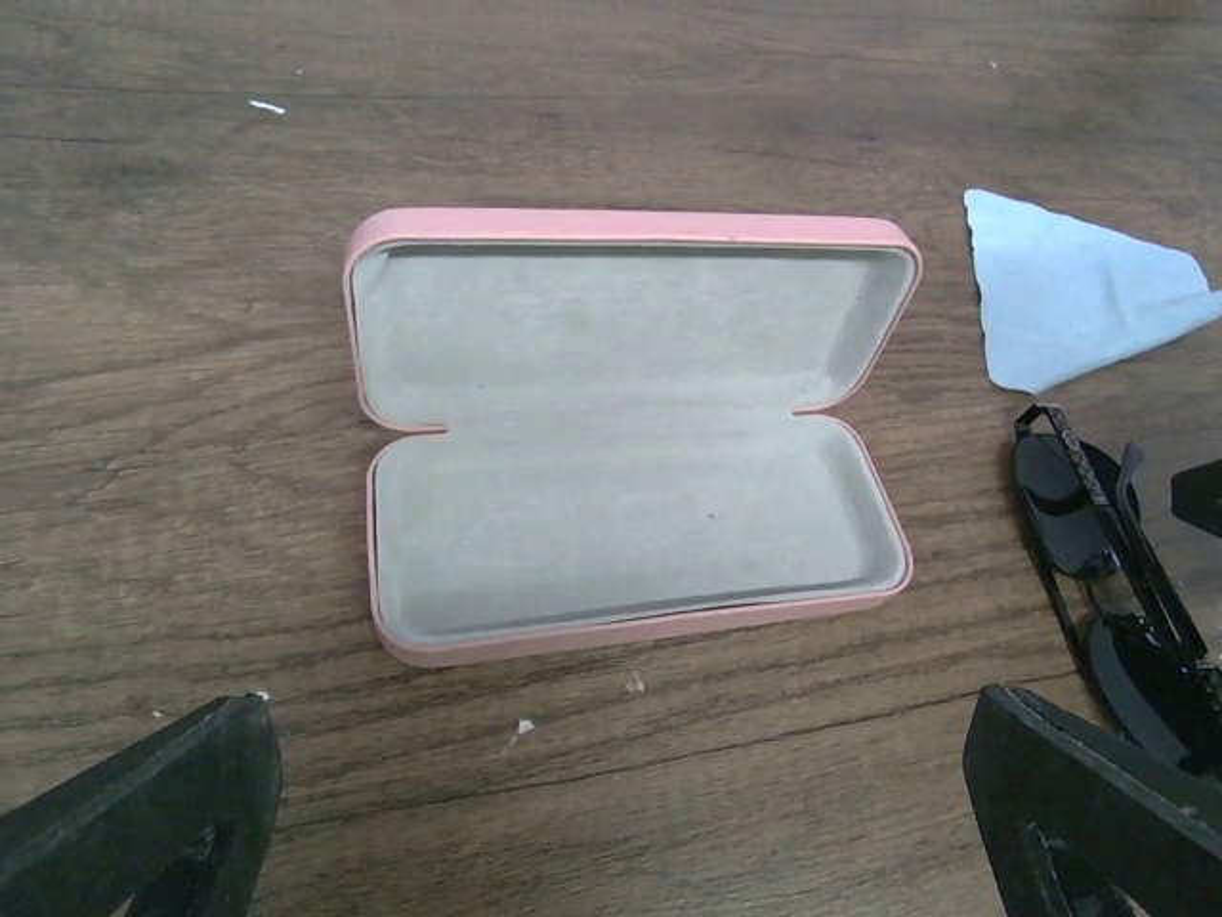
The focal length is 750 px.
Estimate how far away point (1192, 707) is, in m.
0.229
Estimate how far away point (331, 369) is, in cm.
25.0
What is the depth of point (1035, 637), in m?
0.251
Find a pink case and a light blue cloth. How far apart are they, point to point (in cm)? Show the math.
Pink case: at (631, 472), depth ~ 25.1 cm
Light blue cloth: at (1079, 297), depth ~ 35.5 cm
Difference across the image ~ 23.2 cm
Depth difference = 35.5 - 25.1 = 10.4 cm
Total distance = sqrt(difference across the image**2 + depth difference**2) = sqrt(23.2**2 + 10.4**2) = 25.4 cm
